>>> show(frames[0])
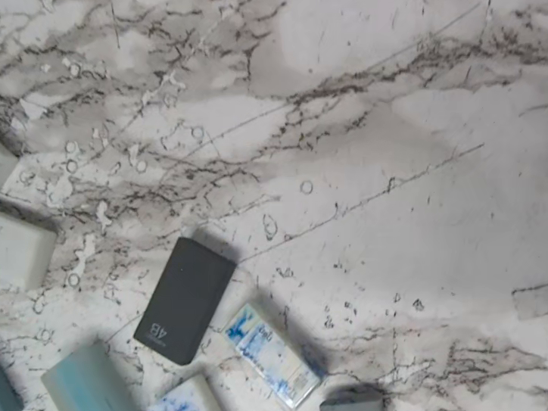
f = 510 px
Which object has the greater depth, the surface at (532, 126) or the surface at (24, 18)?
surface at (24, 18)
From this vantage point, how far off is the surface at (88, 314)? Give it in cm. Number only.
24.9
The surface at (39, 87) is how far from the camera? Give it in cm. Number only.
26.9
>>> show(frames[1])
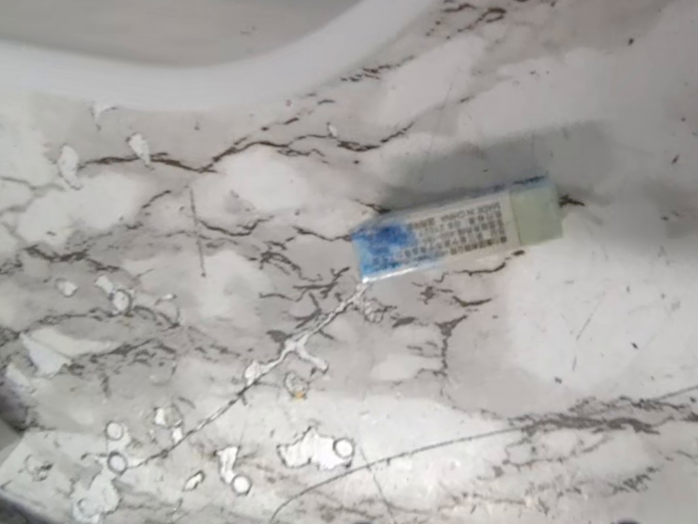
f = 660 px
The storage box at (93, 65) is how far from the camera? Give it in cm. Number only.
9.4
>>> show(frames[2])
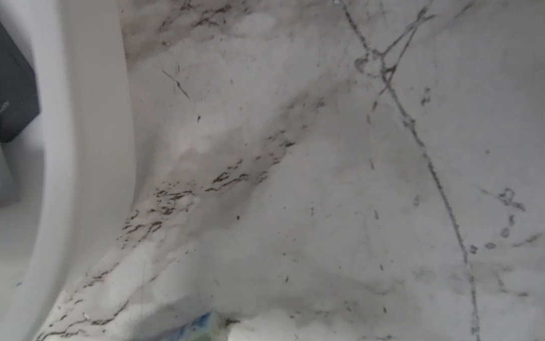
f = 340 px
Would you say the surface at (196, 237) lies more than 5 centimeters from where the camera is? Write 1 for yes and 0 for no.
1
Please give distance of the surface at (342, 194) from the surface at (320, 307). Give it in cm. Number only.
3.7
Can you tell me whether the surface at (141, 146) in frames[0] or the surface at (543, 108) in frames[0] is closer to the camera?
surface at (543, 108) in frames[0]
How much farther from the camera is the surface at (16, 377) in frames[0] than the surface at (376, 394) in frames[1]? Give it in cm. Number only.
9.1
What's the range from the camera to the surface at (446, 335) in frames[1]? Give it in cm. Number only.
15.8
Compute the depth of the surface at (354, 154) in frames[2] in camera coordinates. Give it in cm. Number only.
12.0
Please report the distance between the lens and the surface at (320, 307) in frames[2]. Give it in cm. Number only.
11.8
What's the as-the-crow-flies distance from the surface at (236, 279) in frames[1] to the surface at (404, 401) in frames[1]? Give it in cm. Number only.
4.9
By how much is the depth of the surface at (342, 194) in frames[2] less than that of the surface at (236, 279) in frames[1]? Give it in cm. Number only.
5.1
